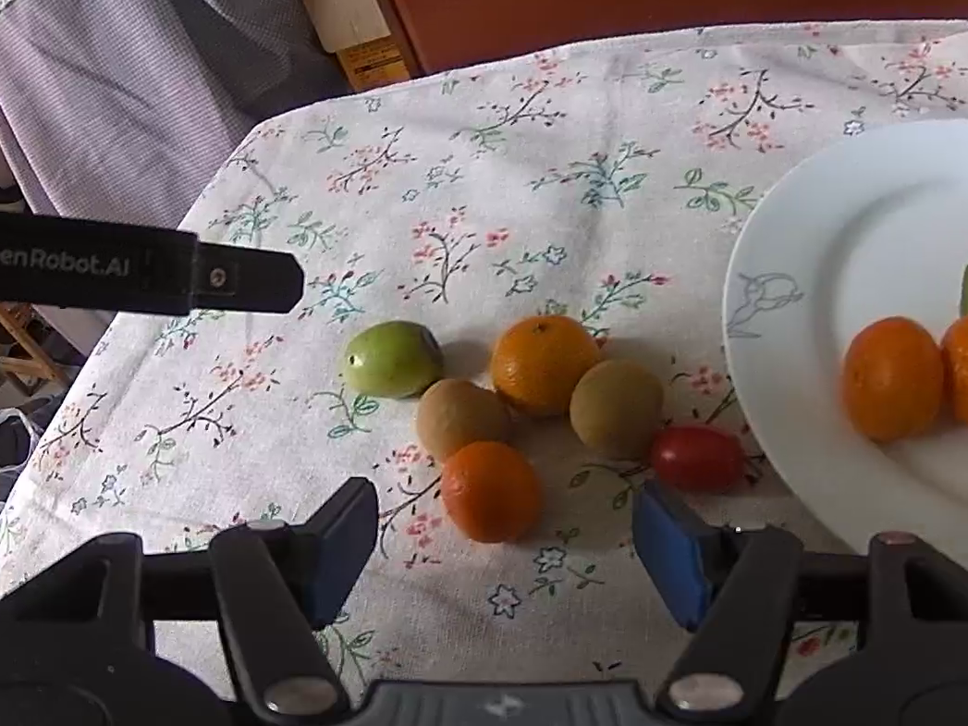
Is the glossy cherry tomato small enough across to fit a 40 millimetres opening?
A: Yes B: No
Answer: A
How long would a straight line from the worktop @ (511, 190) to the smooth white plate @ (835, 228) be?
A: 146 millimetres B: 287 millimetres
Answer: A
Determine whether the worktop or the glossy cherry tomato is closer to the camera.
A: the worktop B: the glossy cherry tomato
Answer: B
